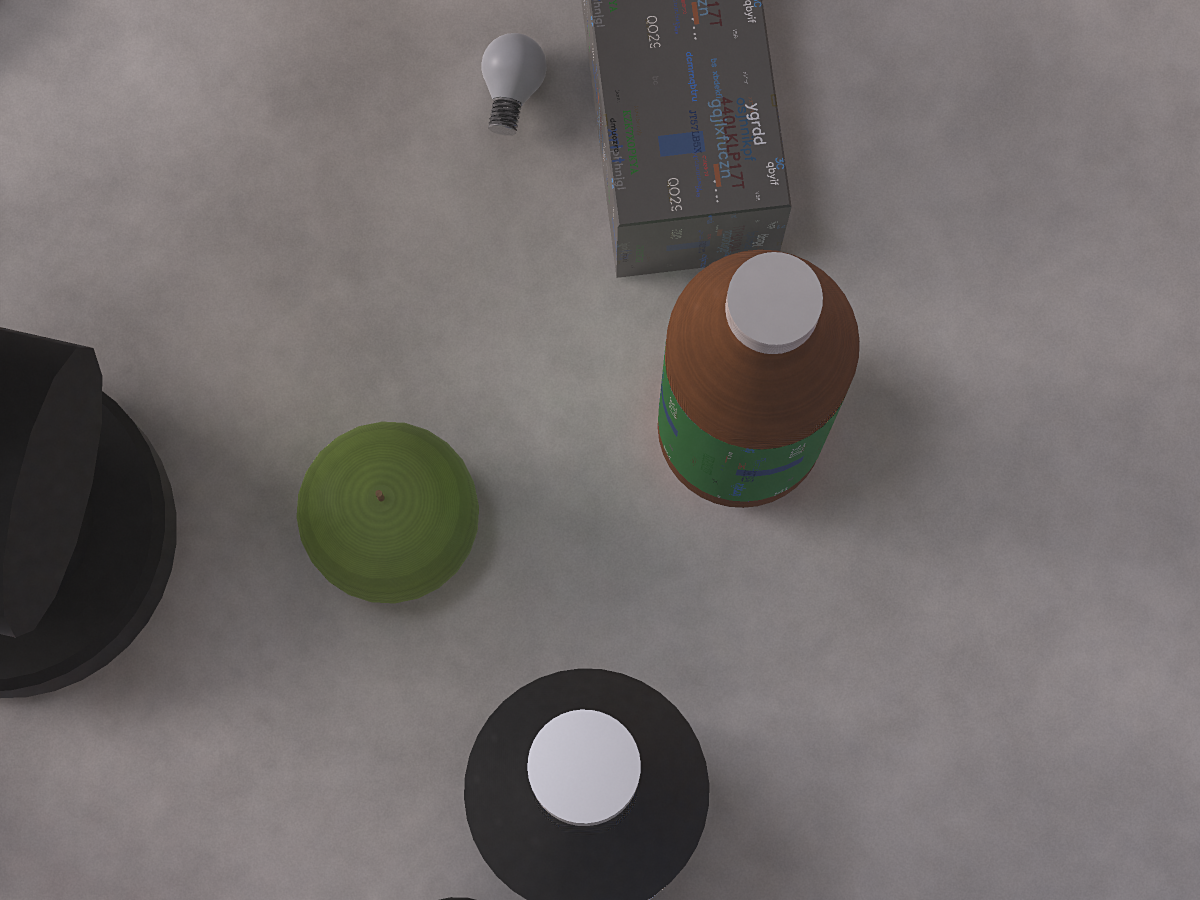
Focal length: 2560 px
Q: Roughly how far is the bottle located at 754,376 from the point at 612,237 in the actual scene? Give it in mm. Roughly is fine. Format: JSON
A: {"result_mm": 187}
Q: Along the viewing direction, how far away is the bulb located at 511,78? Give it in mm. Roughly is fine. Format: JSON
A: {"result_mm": 1004}
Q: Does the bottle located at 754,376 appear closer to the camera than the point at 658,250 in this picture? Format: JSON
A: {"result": true}
